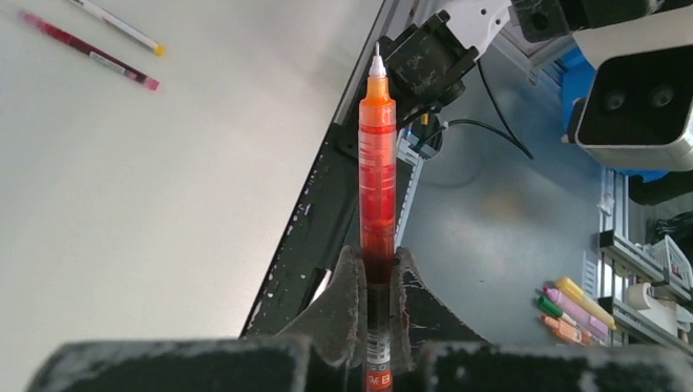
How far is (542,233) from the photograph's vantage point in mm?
659

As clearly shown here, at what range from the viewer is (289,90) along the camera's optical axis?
526mm

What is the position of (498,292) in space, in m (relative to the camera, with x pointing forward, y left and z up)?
(0.580, -0.201, -0.128)

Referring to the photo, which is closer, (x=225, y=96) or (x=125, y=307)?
(x=125, y=307)

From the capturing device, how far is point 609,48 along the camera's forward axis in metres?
0.177

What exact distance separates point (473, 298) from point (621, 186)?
0.472 m

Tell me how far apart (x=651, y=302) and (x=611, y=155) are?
0.721 m

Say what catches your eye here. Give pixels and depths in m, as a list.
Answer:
- orange-red pen (377, 172): 0.117 m
- yellow-ended pen (81, 2): 0.438 m
- pink-red pen (86, 47): 0.427 m
- black rail (322, 194): 0.501 m

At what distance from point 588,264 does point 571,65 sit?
37.4 centimetres

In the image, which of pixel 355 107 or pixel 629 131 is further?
pixel 355 107

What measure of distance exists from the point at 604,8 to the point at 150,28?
441 mm

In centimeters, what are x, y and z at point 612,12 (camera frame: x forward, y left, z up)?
(14.5, -9.0, 6.2)

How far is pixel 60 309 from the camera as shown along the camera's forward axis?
361 millimetres

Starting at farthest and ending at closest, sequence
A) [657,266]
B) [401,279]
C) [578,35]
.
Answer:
[657,266]
[578,35]
[401,279]

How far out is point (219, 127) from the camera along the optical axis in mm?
472

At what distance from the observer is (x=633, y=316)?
26.61 inches

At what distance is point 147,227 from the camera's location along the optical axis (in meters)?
0.409

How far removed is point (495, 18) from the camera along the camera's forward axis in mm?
444
